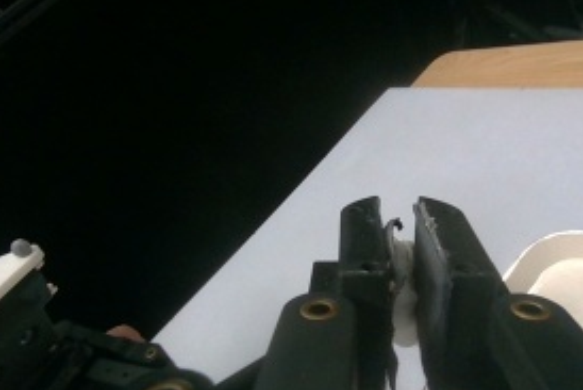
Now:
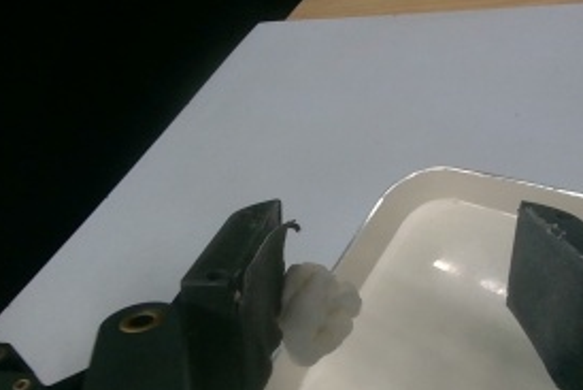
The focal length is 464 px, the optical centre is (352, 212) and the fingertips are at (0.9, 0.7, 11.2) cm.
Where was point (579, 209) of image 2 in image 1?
out of view
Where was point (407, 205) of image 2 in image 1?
[545, 261]
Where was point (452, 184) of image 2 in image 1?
out of view
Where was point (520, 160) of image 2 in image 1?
out of view
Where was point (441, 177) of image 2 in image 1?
[578, 240]
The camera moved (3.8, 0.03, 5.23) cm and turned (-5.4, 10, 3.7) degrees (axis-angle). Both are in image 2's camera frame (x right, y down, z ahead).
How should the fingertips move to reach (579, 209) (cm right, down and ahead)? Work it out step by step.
In image 1: out of view, so can't triangulate
Estimated depth ≈ 19.1 cm
Right of the camera = (x − centre x) × depth / focal length = (579 − 352) × 19.1 / 464 = 9.3 cm
Down from the camera = (y − centre y) × depth / focal length = (209 − 212) × 19.1 / 464 = -0.1 cm
Offset = (right, down, depth) − fingertips = (9.3, -0.1, 19.1) − (0.9, 0.7, 11.2) = (8.4, -0.8, 7.9) cm
Between the fingers? no
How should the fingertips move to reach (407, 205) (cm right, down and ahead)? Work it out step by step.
In image 1: (545, 261)
Lens distortion: small
With the camera's turn undone = (545, 261) rotated by (5.4, -10, -3.7) degrees = (456, 206)
Disparity in x = 456 − 407 = 49 px
Pixels from centre = 456 − 352 = 104 px
Depth = (focal length × move right − pixels from centre × move ahead) / disparity = (464 × 3.8 − 104 × 5.23) / 49 = (1763.2 − 543.92) / 49 = 1219.28 / 49 = 24.9 cm
Right of the camera = (x − centre x) × depth / focal length = (407 − 352) × 24.9 / 464 = 3.0 cm
Down from the camera = (y − centre y) × depth / focal length = (205 − 212) × 24.9 / 464 = -0.4 cm
Offset = (right, down, depth) − fingertips = (3.0, -0.4, 24.9) − (0.9, 0.7, 11.2) = (2.1, -1.1, 13.7) cm
Between the fingers? no
